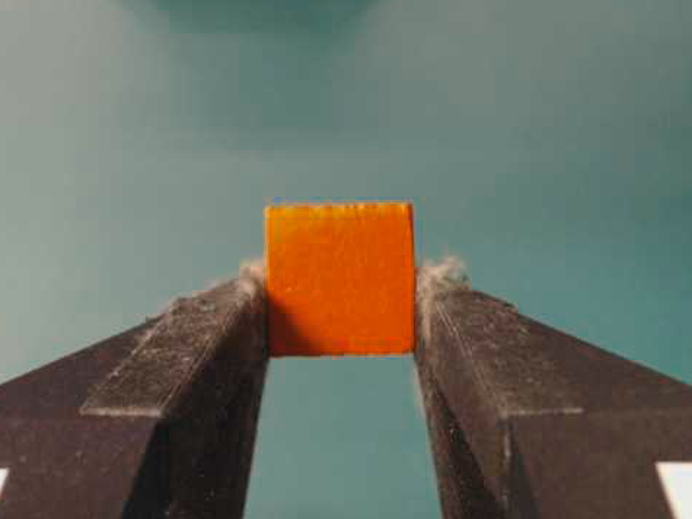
Looking through the camera, the spot at 2,302 is about 0.323 meters away.
The distance between the lens and the spot at 611,500 is 0.079 meters.
The camera's distance to the spot at 557,0 comes out to 0.377 meters.
Looking through the camera, the spot at 83,137 is about 0.348 meters away.
In this image, the depth of the spot at 341,424 is roughly 0.311 meters.
